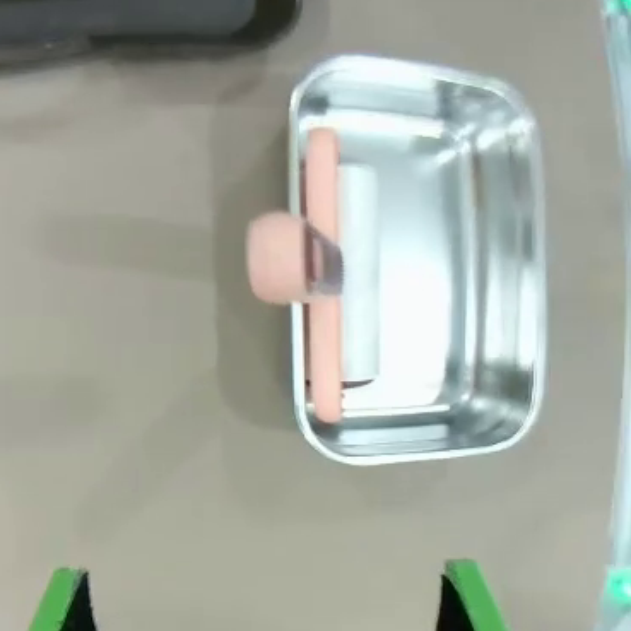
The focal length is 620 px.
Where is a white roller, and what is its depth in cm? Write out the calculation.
Pixel: (358, 192)
Opposite edges: (357, 164), (362, 381)
Size in pixels = sqrt((362 - 357)^2 + (381 - 164)^2) = 217 px
Real size ≈ 10.1 cm
Depth = focal length * real size / size in pixels = 620 * 10.1 / 217 = 28.9 cm
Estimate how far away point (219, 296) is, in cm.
31.4
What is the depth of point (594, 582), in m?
0.39
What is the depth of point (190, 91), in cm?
29.2
